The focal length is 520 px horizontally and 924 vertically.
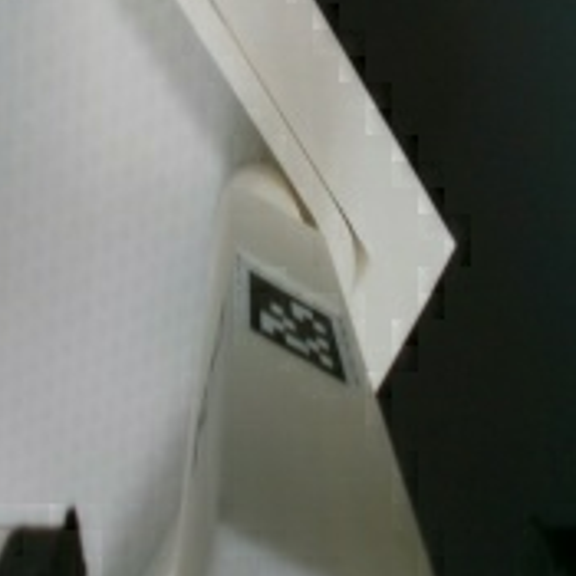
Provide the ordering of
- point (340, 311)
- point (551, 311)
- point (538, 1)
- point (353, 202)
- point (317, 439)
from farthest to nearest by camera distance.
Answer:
point (551, 311) → point (538, 1) → point (353, 202) → point (340, 311) → point (317, 439)

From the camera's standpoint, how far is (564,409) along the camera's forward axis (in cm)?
22.3

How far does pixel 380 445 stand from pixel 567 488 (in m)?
0.179

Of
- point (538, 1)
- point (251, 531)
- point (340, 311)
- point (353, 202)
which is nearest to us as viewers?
point (251, 531)

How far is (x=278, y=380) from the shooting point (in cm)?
8.8

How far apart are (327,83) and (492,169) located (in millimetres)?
77

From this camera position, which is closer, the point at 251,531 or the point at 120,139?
the point at 251,531

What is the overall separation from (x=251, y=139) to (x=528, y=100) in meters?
0.103

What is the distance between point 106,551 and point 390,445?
15.7cm

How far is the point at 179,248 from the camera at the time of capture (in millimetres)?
192

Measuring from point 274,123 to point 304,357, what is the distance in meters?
0.073

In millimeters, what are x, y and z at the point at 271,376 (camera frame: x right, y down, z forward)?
(-3, 8, 87)

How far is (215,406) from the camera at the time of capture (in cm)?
8.3

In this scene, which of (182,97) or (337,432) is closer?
(337,432)

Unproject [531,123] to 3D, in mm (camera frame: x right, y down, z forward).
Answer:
(91, -35, 200)

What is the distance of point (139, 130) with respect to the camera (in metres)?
0.184

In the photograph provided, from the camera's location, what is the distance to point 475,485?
0.224 metres

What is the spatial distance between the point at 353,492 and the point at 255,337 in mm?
27

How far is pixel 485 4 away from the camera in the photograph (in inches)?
7.50

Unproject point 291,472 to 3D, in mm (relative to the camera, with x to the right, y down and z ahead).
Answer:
(0, 14, 71)

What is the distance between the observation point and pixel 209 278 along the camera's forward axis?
0.176m

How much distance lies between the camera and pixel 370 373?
0.179 m
